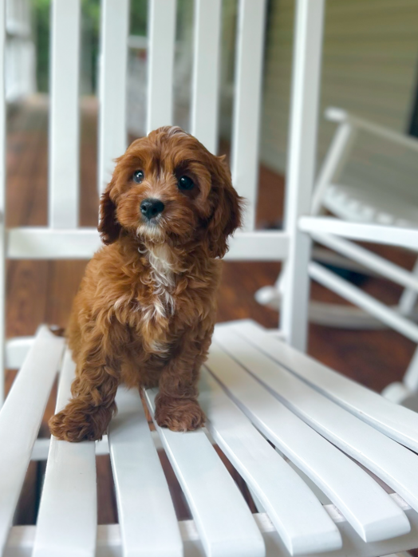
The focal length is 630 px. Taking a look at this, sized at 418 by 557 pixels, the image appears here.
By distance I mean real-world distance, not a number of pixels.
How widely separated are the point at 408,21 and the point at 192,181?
117 inches

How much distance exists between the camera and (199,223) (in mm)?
697

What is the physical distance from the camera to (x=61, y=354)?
36.6 inches

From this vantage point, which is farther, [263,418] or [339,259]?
[339,259]

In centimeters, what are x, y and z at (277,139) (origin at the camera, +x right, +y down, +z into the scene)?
(54, -111, 496)

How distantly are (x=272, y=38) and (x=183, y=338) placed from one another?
4857 mm

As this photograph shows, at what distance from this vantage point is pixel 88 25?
440 inches

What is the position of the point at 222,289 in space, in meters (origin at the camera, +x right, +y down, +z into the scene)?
(0.05, 0.04, 2.29)

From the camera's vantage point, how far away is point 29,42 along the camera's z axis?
932 centimetres

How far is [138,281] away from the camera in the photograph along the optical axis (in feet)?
2.36

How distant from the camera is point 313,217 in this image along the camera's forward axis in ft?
3.48

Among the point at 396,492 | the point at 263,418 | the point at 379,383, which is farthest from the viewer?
the point at 379,383

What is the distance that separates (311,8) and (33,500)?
0.97m

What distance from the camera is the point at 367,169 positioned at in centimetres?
366

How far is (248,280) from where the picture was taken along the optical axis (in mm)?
2419

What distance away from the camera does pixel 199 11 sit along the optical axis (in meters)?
1.07

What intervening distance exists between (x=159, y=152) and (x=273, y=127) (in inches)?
181

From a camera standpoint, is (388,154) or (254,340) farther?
(388,154)

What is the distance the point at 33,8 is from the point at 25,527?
1198 centimetres

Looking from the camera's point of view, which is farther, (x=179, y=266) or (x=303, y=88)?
(x=303, y=88)

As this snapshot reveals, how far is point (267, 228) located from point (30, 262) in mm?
1022

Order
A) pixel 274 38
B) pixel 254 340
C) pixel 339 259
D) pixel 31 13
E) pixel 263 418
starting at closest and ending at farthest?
1. pixel 263 418
2. pixel 254 340
3. pixel 339 259
4. pixel 274 38
5. pixel 31 13

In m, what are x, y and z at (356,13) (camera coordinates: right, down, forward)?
(0.90, -1.61, 3.75)
